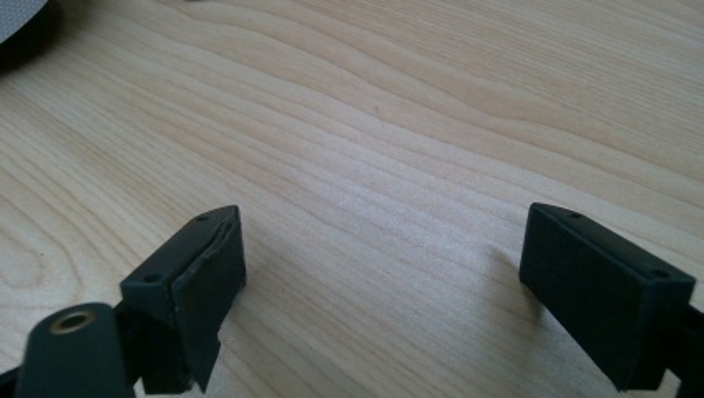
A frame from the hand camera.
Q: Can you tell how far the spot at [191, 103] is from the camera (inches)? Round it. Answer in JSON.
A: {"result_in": 5}
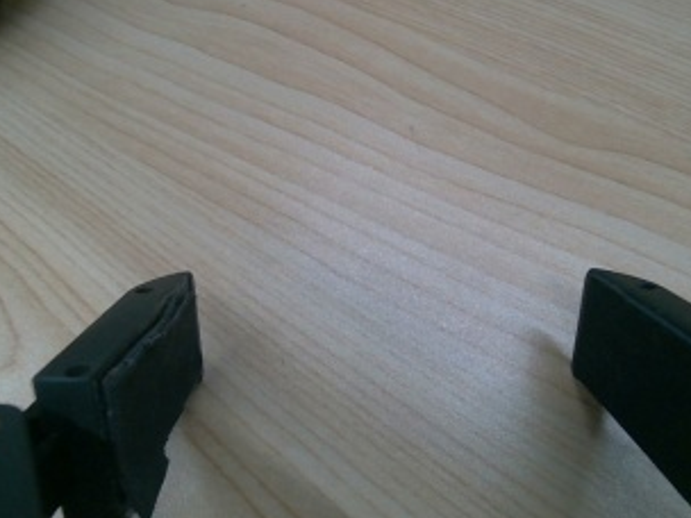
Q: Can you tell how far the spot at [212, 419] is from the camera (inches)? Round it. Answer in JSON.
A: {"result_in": 4}
